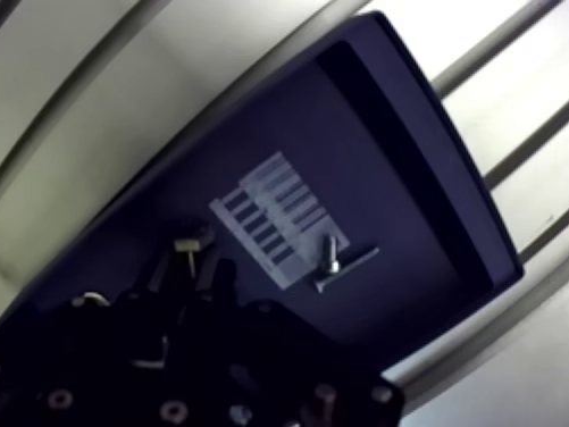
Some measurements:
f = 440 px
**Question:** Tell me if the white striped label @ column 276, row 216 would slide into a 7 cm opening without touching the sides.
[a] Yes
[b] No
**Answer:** [a]

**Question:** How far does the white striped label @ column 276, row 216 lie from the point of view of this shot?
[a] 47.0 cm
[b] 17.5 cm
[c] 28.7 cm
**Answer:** [b]

